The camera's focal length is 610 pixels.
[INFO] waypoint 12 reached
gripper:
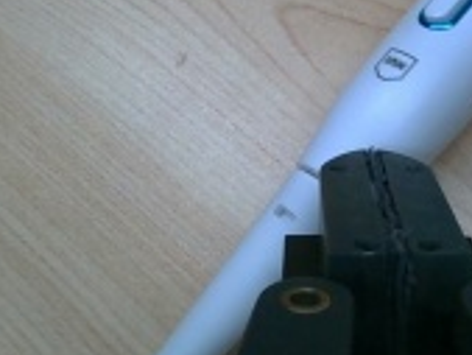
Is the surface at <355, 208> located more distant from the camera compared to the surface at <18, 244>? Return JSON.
{"result": false}

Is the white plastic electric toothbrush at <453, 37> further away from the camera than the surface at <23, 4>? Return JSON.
{"result": false}

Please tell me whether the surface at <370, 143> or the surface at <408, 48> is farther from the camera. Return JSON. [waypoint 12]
{"result": "surface at <408, 48>"}

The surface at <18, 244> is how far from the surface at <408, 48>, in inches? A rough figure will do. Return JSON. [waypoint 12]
{"result_in": 4}

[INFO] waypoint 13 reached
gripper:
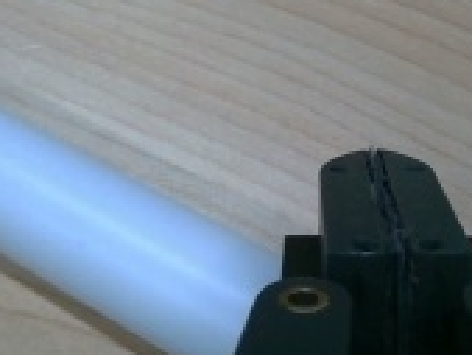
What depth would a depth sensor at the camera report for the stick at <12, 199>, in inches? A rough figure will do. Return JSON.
{"result_in": 5}

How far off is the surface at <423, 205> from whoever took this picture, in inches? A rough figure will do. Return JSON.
{"result_in": 3}

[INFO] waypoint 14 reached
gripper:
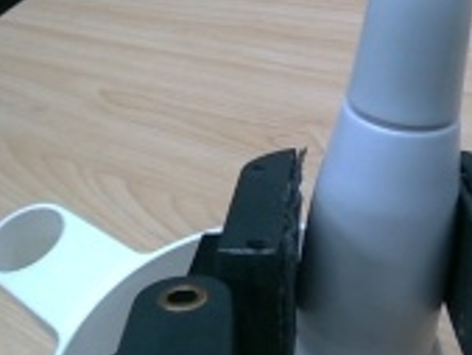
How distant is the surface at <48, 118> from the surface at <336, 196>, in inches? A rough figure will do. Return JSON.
{"result_in": 12}

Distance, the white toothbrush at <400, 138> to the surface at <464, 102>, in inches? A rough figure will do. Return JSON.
{"result_in": 9}

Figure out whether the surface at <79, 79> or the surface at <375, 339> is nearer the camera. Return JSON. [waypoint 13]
{"result": "surface at <375, 339>"}

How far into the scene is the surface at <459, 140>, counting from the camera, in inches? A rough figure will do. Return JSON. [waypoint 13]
{"result_in": 5}

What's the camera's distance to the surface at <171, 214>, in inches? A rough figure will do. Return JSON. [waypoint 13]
{"result_in": 4}

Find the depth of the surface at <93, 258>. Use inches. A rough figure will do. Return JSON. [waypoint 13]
{"result_in": 5}

